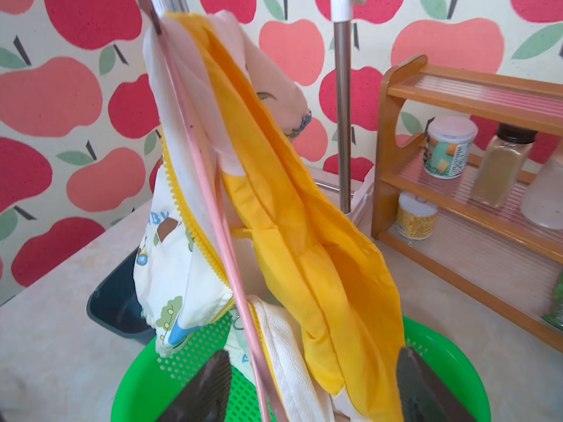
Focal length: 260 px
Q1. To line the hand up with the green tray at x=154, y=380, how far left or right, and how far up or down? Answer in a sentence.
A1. The offset is 20.3 centimeters left and 24.6 centimeters down.

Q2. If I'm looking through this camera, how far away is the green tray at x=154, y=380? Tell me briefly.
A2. 34.2 centimeters from the camera.

